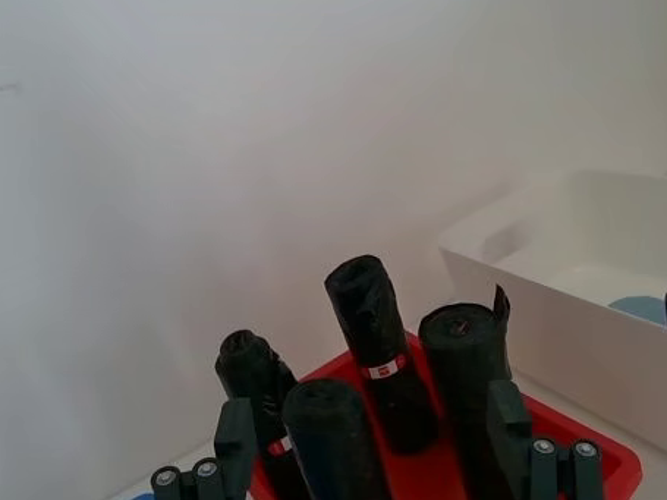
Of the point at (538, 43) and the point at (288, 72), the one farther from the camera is the point at (538, 43).
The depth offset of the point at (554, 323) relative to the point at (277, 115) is -0.083 m.
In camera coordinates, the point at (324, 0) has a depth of 0.501 m.
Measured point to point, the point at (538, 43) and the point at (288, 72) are 0.303 m apart.
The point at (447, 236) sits 0.542 m from the camera.
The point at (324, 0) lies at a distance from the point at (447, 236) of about 0.242 m.
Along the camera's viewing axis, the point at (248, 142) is 0.500 m out.
